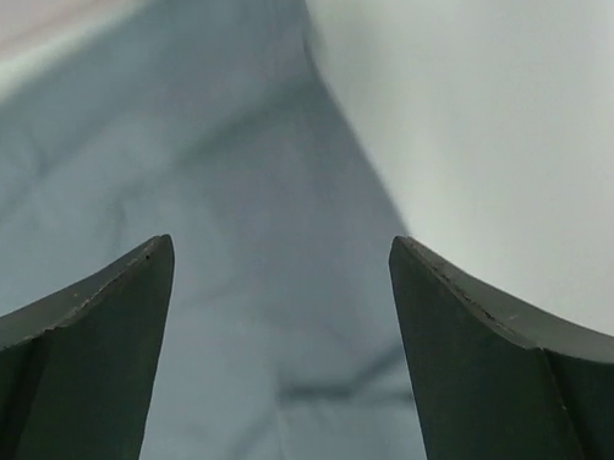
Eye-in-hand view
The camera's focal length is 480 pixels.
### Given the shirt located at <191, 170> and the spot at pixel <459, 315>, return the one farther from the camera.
The shirt located at <191, 170>

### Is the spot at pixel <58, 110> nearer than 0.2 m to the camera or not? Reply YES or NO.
NO

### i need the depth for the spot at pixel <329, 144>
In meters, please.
Approx. 0.313 m

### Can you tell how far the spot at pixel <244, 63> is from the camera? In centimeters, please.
Approx. 32.3 cm

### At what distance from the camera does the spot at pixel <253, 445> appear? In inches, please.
Approx. 13.1 in

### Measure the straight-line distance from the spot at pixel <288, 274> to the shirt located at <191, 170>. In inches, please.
Approx. 4.0 in

